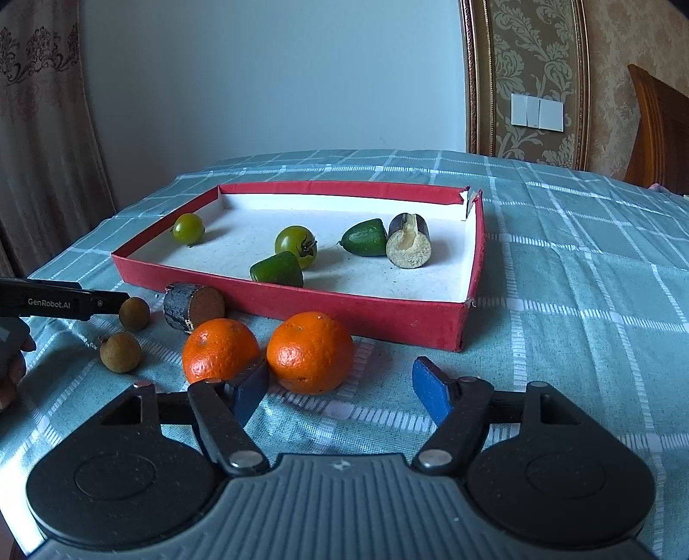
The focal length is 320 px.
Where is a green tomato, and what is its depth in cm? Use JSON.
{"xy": [295, 240], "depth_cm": 24.3}
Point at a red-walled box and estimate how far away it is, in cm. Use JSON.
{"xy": [422, 306], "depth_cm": 16.1}
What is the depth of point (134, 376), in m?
0.175
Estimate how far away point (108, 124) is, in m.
0.822
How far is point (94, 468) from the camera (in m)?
0.042
